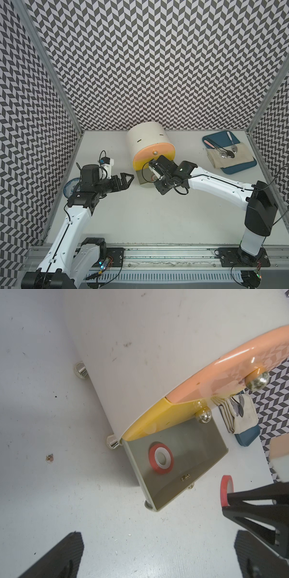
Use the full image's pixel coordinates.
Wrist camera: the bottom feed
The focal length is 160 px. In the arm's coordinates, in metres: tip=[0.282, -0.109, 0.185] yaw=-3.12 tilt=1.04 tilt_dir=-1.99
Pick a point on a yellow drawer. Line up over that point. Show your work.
Yellow drawer: pixel (155, 417)
Where the gripper would land: (74, 525)
Error right in the picture: about 0.021 m
Error up in the picture: about 0.089 m
Picture right, in the arm's axes = (cos(yaw), sin(yaw)) = (cos(-3.12), sin(-3.12)) = (-1.000, -0.022)
Picture up, in the arm's axes = (-sin(yaw), cos(yaw)) = (0.022, -1.000)
Move = error right * picture right + error up * picture up = 0.021 * (-1.000, -0.022) + 0.089 * (0.022, -1.000) = (-0.019, -0.089) m
New position = tip + move = (0.282, -0.109) + (-0.019, -0.089) = (0.263, -0.198) m
Distance to move = sqrt((-0.019)^2 + (-0.089)^2) = 0.091 m
Lined up before moving (within 0.02 m)? 0.091 >= 0.02, so no
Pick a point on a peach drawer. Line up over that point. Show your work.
Peach drawer: pixel (243, 359)
Where the gripper would land: (74, 525)
Error right in the picture: about 0.039 m
Error up in the picture: about 0.101 m
Picture right, in the arm's axes = (cos(yaw), sin(yaw)) = (cos(-3.12), sin(-3.12)) = (-1.000, -0.022)
Picture up, in the arm's axes = (-sin(yaw), cos(yaw)) = (0.022, -1.000)
Move = error right * picture right + error up * picture up = 0.039 * (-1.000, -0.022) + 0.101 * (0.022, -1.000) = (-0.037, -0.102) m
New position = tip + move = (0.282, -0.109) + (-0.037, -0.102) = (0.245, -0.211) m
Distance to move = sqrt((-0.037)^2 + (-0.102)^2) = 0.109 m
Lined up before moving (within 0.02 m)? 0.109 >= 0.02, so no
